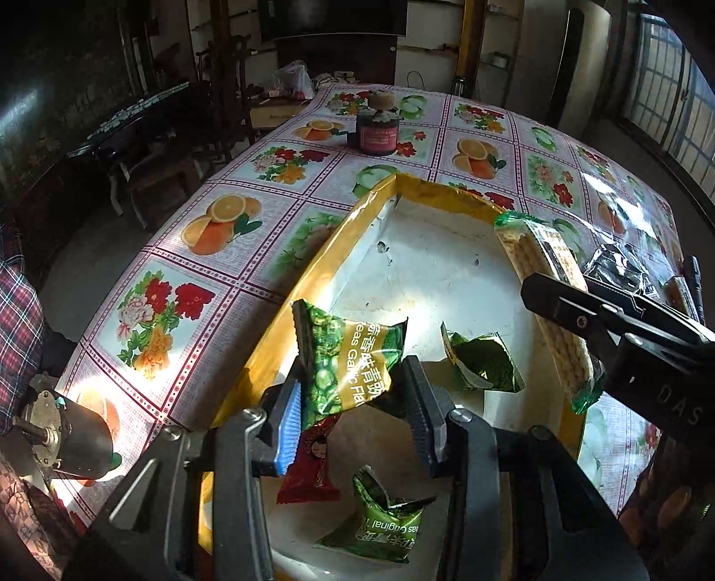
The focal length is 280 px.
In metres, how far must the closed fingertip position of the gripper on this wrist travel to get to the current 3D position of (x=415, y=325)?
0.073

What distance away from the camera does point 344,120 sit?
15.81 inches

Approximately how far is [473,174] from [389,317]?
25.2cm

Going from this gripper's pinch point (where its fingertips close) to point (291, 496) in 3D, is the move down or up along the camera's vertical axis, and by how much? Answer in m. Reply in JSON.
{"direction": "down", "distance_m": 0.069}

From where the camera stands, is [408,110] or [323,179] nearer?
[323,179]

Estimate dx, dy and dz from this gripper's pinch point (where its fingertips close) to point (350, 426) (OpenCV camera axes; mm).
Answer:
(-2, 42, 18)

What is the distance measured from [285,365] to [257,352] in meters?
0.028

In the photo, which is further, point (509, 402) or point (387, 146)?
point (387, 146)

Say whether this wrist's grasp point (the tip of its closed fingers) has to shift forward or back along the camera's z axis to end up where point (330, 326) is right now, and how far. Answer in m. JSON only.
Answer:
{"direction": "back", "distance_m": 0.027}

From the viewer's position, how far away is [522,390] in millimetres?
158

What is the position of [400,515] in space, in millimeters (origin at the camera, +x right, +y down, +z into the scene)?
(21, 101, 95)

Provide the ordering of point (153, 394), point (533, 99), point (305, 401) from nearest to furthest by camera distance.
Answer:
1. point (305, 401)
2. point (153, 394)
3. point (533, 99)

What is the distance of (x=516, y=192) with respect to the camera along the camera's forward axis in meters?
0.299

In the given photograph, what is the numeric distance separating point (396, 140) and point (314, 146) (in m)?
0.114

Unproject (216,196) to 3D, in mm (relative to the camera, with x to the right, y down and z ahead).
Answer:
(-157, -112, 270)

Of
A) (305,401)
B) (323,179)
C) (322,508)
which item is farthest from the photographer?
(323,179)

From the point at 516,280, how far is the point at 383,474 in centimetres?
18.9

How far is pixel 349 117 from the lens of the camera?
409mm

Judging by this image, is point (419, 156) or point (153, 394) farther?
point (419, 156)

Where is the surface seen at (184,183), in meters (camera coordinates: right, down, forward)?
(-0.973, -0.640, 1.262)

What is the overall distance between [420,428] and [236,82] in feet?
5.508

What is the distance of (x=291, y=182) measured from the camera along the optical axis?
0.941 ft

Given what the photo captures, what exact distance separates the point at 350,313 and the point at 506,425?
133 mm

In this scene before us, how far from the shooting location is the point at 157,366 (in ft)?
0.529

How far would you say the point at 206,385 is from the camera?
0.522 feet

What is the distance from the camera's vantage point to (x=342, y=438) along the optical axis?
14.4 centimetres

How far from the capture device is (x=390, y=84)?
5.842ft
